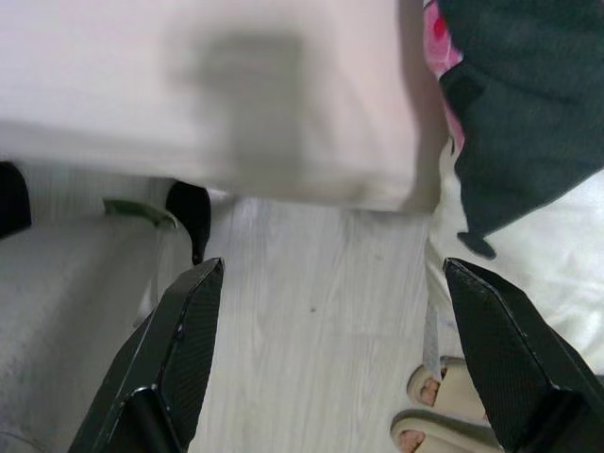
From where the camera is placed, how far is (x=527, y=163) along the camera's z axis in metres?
0.152

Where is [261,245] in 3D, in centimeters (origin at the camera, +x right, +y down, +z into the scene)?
(-6.6, 4.1, 64.2)

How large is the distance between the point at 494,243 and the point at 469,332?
0.096m

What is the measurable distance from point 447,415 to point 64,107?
2.849 feet

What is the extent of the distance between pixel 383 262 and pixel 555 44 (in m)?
0.573

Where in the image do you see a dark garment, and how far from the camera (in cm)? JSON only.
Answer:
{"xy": [528, 103], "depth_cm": 14.5}

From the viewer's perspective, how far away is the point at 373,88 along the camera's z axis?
192mm

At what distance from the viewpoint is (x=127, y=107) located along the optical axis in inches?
7.04

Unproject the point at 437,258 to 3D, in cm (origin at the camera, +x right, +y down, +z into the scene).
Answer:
(8.2, 2.2, 23.0)

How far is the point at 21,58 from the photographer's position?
0.165 meters

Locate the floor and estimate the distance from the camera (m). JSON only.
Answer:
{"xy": [310, 310], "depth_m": 0.684}

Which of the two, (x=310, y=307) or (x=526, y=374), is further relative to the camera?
(x=310, y=307)

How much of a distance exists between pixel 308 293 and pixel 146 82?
54.2 centimetres

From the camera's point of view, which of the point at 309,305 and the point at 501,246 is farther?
the point at 309,305

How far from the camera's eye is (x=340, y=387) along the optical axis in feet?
2.387

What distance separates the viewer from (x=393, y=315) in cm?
71.0

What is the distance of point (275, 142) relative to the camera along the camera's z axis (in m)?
0.197

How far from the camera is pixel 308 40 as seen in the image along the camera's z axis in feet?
0.596
